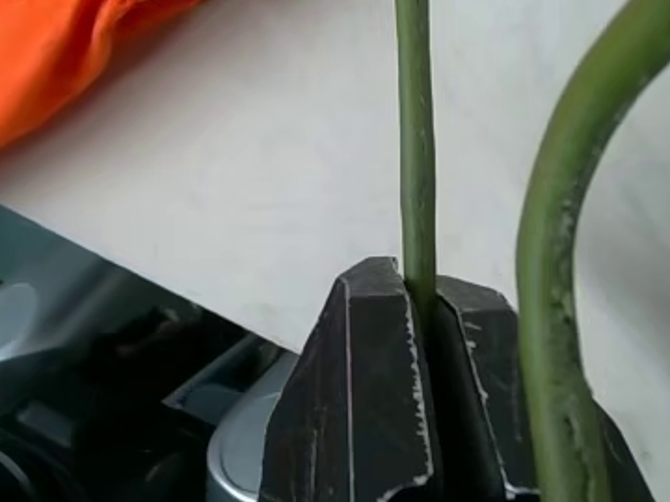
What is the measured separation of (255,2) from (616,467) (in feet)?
0.453

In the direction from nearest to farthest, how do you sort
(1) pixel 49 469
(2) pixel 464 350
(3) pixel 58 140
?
(2) pixel 464 350, (3) pixel 58 140, (1) pixel 49 469

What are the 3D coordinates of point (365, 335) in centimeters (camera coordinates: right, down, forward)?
(0.3, 0.8, 7.0)

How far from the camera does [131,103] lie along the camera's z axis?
7.81 inches

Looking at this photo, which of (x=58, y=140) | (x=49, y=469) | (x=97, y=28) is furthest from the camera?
(x=49, y=469)

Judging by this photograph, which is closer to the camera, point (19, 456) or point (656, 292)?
point (656, 292)

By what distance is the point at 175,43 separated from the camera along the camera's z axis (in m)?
0.185

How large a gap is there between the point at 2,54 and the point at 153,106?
37mm

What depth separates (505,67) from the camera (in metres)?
0.138

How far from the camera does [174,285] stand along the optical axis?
20.0 cm

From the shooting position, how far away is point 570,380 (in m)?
0.057

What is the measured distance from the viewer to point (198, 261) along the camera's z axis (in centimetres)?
19.4

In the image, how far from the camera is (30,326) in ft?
1.553

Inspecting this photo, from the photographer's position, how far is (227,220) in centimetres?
18.6

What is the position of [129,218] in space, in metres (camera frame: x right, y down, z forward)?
(-0.057, -0.009, 0.207)

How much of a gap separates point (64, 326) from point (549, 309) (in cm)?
46.5

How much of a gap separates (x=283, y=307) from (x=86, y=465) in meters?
0.252

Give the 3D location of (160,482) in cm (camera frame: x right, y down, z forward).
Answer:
(-8.7, 11.6, 37.4)

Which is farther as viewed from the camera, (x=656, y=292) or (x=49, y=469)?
(x=49, y=469)

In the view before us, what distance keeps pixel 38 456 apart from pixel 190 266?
0.806 feet

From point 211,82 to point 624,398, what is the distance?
0.118m

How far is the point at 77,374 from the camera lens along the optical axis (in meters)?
0.451

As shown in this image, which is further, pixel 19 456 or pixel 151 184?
pixel 19 456
